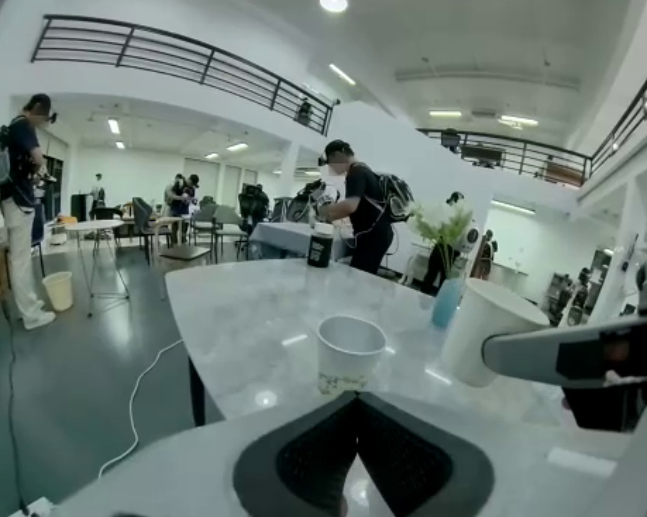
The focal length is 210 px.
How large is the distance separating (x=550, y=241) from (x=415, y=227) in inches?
230.12

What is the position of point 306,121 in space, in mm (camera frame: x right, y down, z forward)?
(-472, -3247, 4772)

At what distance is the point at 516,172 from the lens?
358.3 cm

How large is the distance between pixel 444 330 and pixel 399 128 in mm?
4483

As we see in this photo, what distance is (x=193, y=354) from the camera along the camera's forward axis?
10.09 inches

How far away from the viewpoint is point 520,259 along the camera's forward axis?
3.831 metres

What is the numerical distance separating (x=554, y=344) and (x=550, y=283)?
6135mm

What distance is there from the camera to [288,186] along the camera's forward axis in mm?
4796

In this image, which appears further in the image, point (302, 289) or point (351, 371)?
point (302, 289)

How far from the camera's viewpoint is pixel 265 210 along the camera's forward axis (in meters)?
3.855

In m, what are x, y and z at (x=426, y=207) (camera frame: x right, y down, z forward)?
(0.231, -0.122, 0.452)

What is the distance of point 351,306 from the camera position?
494 millimetres

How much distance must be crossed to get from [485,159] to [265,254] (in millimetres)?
5387

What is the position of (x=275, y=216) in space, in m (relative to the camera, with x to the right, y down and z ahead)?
(-0.913, -0.808, 4.101)

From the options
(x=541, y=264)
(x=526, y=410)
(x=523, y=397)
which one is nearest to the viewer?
(x=526, y=410)

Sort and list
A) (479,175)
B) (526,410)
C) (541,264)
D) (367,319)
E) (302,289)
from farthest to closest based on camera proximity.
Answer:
(541,264) > (479,175) > (302,289) > (367,319) > (526,410)

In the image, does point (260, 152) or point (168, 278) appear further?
point (260, 152)

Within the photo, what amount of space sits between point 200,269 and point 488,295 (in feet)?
2.087

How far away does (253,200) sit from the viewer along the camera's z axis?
369.8cm

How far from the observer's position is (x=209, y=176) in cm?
552.5

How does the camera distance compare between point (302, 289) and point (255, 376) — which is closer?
point (255, 376)

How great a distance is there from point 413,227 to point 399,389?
380 millimetres

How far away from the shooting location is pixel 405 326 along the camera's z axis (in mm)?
428
